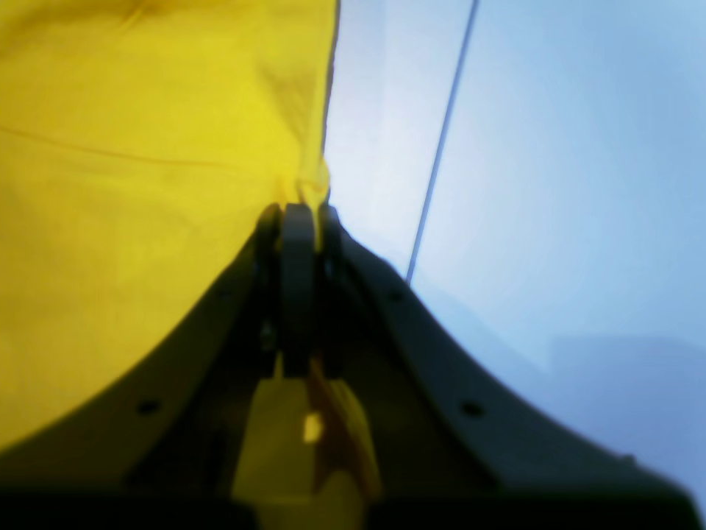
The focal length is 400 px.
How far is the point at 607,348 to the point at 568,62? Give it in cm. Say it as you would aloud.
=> seven centimetres
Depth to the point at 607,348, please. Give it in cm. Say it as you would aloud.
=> twelve centimetres
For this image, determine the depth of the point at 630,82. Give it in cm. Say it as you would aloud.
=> eleven centimetres
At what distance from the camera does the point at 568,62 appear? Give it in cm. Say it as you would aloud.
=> eleven centimetres
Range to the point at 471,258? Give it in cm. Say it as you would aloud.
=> eleven centimetres
